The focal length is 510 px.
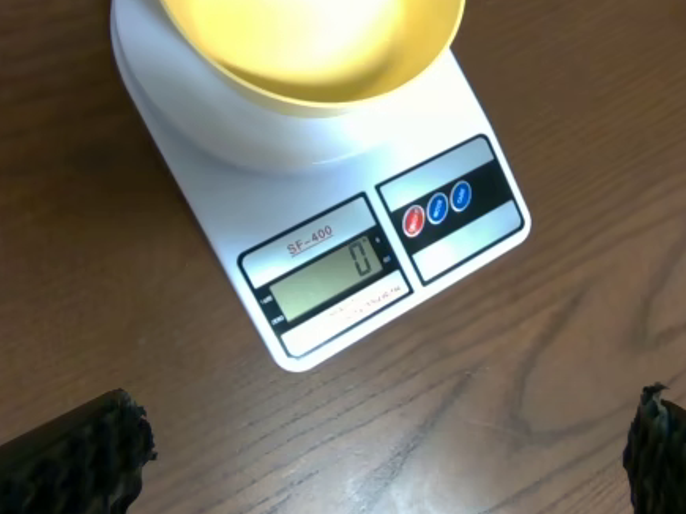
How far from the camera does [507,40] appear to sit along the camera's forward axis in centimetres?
29.3

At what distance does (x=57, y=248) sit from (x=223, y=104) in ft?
0.326

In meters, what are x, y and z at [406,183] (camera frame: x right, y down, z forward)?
(0.031, -0.036, 0.250)

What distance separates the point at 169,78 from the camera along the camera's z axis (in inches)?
8.55

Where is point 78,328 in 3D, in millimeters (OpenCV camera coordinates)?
(-116, 32, 238)

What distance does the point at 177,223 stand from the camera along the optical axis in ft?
0.819

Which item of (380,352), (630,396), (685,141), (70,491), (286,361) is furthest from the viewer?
(685,141)

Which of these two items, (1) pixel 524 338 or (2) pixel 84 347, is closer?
(2) pixel 84 347

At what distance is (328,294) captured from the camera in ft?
0.792

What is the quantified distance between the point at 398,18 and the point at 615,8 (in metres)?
0.176

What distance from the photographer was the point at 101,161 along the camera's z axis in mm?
247

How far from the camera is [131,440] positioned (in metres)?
0.099

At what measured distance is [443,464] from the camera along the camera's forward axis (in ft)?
0.856

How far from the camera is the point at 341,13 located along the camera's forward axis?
229 mm

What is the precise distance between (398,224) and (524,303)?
9.0 centimetres

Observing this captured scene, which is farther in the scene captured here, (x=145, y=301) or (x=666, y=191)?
(x=666, y=191)

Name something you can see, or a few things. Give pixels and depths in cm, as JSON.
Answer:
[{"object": "pale yellow bowl", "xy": [301, 29], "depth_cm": 22.5}, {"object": "white scale", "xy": [358, 271], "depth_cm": 24.5}]

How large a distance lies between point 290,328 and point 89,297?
91 mm
